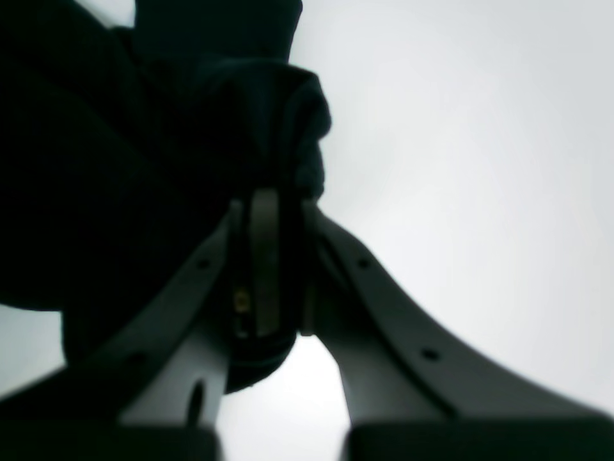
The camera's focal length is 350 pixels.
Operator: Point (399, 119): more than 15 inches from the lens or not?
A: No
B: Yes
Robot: A
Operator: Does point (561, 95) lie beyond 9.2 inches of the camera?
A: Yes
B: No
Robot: A
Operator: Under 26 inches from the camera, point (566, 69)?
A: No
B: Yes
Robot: B
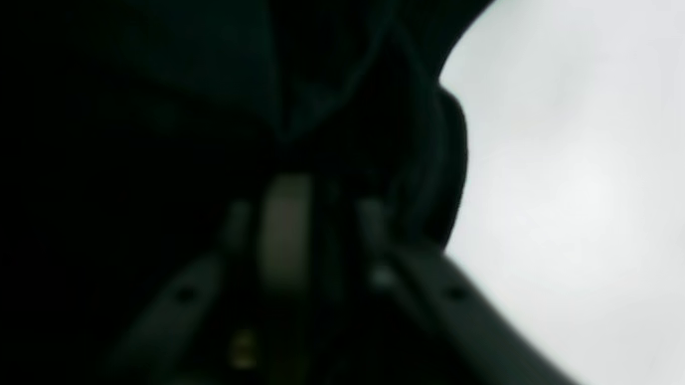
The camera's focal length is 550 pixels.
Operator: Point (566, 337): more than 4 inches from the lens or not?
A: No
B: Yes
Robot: B
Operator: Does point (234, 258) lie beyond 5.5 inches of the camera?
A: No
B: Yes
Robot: A
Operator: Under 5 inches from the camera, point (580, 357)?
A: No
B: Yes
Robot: A
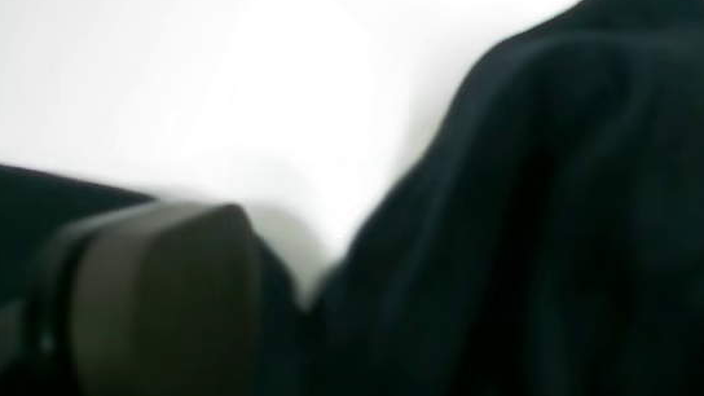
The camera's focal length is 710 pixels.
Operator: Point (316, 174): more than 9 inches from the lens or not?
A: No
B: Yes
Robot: A
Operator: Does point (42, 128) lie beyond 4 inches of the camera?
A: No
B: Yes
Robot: B
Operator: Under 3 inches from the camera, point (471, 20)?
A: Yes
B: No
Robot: B
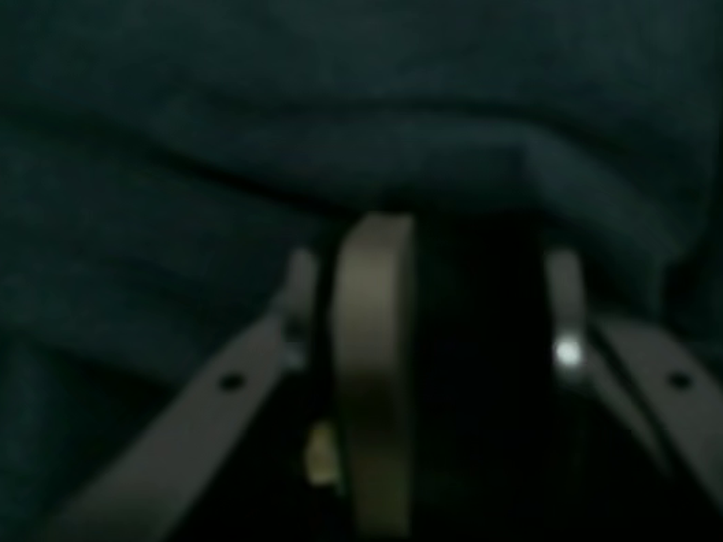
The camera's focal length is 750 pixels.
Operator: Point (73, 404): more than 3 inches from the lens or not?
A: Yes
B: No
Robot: A
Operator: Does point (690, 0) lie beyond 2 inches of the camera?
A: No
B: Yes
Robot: B
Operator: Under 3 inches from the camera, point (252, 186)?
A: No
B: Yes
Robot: A
